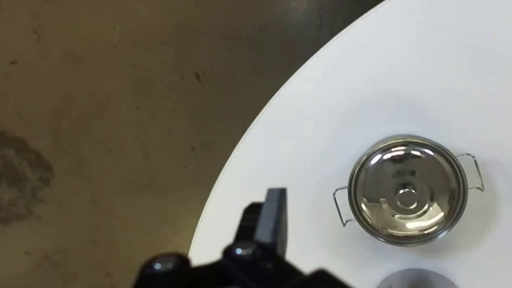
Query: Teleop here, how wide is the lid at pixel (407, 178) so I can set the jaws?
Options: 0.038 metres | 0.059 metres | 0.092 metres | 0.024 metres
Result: 0.092 metres
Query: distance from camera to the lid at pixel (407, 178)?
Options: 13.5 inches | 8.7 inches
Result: 13.5 inches
